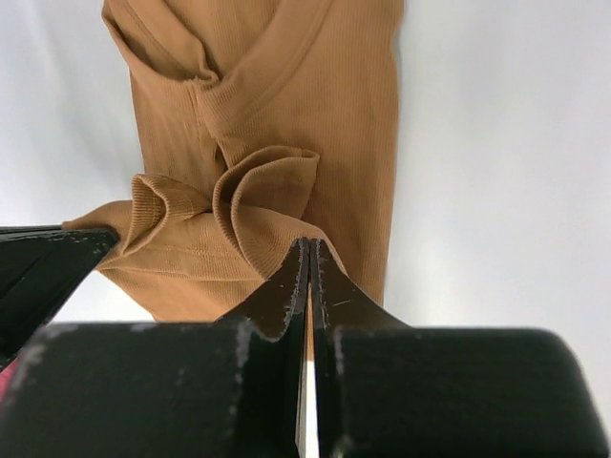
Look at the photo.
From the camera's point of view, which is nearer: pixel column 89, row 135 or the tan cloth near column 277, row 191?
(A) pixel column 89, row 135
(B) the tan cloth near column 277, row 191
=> B
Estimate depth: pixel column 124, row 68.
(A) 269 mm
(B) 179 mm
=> A
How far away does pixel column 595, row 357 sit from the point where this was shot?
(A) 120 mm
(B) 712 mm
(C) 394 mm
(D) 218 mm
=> D
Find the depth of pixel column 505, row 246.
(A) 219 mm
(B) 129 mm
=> A
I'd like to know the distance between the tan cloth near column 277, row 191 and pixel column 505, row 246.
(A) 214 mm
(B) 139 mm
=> B
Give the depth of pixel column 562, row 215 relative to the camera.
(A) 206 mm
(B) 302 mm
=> A
